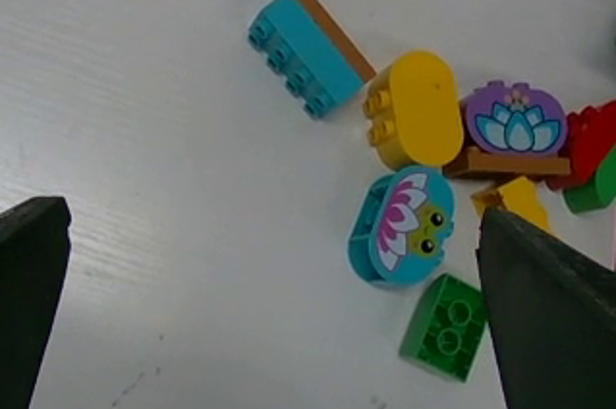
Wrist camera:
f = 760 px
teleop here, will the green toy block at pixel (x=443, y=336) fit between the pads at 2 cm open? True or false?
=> False.
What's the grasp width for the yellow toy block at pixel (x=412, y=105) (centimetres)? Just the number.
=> 4.8
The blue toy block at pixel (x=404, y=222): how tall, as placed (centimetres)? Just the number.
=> 3.2
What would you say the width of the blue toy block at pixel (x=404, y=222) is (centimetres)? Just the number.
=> 4.6
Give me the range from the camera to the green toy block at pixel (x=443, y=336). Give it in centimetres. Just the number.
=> 39.4
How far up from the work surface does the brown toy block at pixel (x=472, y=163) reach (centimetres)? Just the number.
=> 3.2
